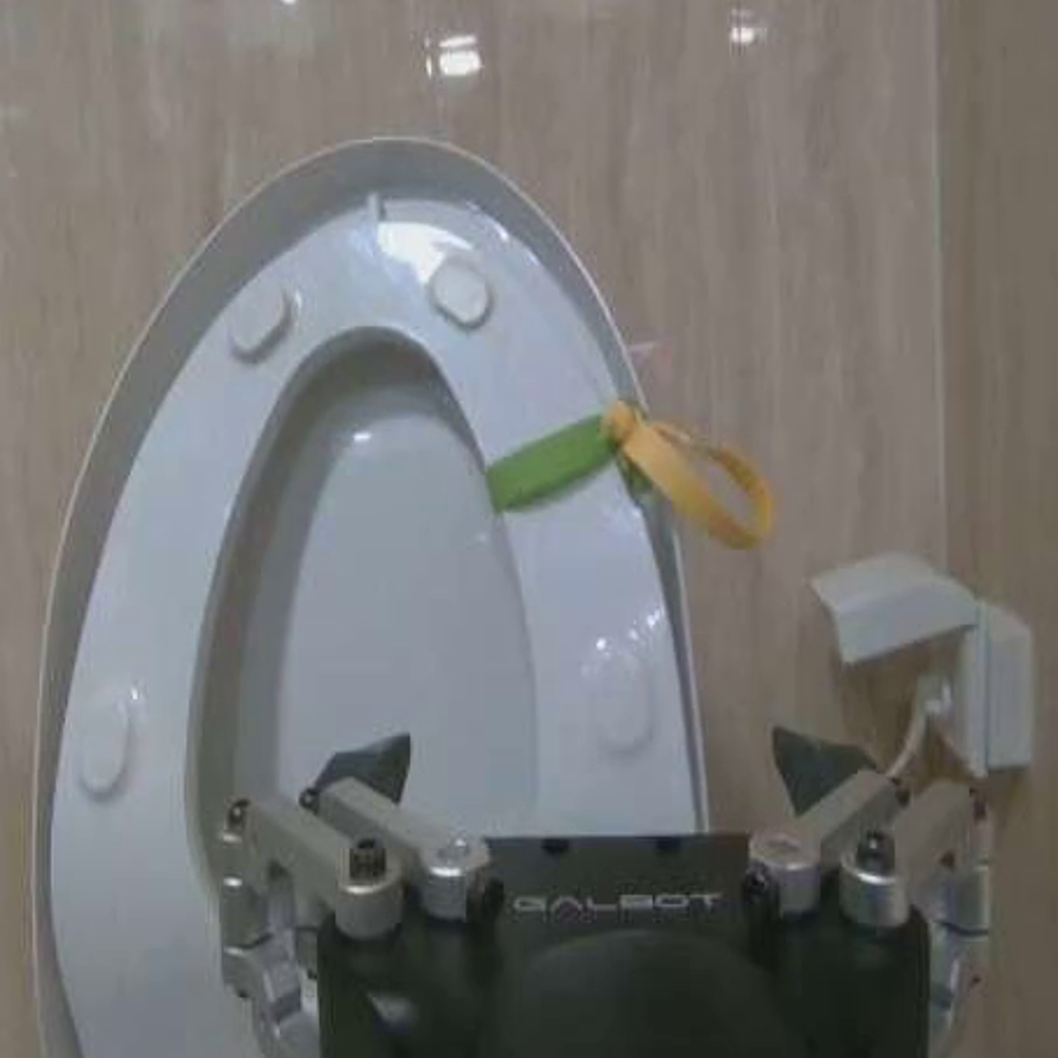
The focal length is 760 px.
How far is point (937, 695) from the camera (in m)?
0.67
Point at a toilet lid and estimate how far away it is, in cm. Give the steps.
Location: (292, 583)
Endpoints: (49, 615), (682, 590)
Size in the image = √((682 − 49)² + (615 − 590)²) = 633 px
Actual size ≈ 37.3 cm
Depth = focal length × actual size ÷ size in the image = 760 × 37.3 ÷ 633 = 44.8 cm
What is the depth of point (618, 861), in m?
0.14
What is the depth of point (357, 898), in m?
0.12
